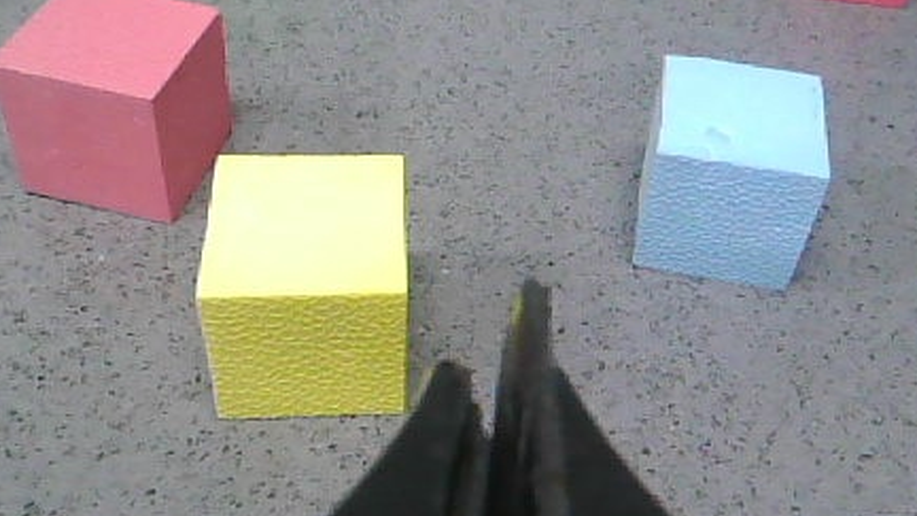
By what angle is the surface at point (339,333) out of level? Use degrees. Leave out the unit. 89
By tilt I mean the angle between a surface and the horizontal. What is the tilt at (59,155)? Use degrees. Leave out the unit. 89
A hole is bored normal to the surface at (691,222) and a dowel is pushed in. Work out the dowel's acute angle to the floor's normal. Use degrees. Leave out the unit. 89
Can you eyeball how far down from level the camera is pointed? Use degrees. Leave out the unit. 46
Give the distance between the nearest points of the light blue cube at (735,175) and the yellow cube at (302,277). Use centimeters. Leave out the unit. 8.6
